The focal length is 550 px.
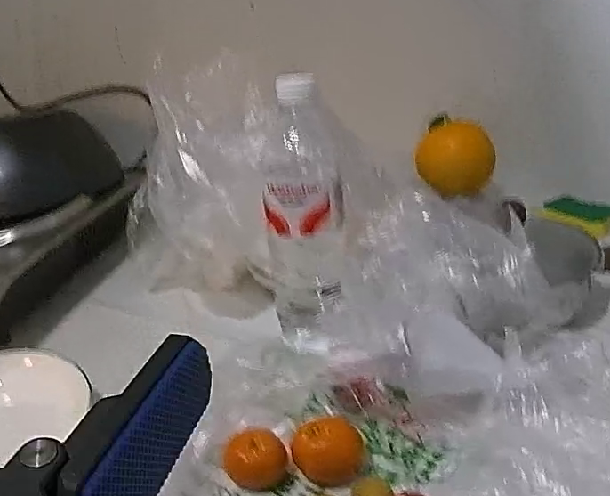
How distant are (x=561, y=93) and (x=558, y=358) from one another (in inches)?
18.38

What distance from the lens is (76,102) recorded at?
817mm

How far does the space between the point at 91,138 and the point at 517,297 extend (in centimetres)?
58.0

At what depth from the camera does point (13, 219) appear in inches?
22.50

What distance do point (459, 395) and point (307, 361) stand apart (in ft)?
0.33

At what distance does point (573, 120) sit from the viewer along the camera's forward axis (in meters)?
0.66

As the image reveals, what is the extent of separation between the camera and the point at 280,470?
0.32 meters

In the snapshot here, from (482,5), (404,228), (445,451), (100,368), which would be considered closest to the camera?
(445,451)

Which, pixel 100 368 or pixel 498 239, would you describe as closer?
pixel 498 239

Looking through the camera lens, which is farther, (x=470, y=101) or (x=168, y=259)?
(x=470, y=101)

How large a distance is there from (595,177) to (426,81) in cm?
27.5

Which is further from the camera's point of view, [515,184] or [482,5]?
[515,184]

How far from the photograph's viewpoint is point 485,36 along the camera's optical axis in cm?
64.4

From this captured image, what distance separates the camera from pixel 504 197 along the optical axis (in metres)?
0.72

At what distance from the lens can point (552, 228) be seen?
48.2cm

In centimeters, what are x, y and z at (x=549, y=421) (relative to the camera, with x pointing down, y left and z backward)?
(11.2, -14.5, -30.4)

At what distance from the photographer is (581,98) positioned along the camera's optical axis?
0.64 meters

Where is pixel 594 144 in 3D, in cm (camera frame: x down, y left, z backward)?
(-13.7, -39.2, -66.2)

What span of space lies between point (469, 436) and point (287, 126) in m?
0.26

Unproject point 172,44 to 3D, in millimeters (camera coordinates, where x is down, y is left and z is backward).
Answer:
(-285, 205, -749)

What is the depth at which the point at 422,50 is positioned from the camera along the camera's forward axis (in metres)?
0.67

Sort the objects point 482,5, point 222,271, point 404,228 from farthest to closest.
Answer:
point 482,5
point 222,271
point 404,228

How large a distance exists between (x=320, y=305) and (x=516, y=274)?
174 millimetres
